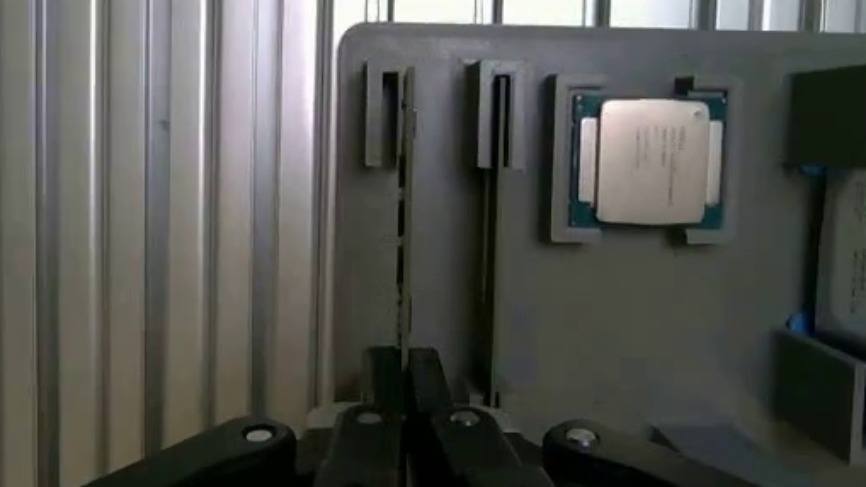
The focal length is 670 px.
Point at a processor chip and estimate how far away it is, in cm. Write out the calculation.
Position in the image: (650, 154)
Edges: (653, 99), (653, 223)
Span in the image = 223 - 99 = 124 px
True span ≈ 4.2 cm
Distance from the camera = focal length × true span / span in the image = 670 × 4.2 / 124 = 22.7 cm
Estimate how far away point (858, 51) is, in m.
0.238
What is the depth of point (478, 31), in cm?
23.7
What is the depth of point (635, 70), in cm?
23.7
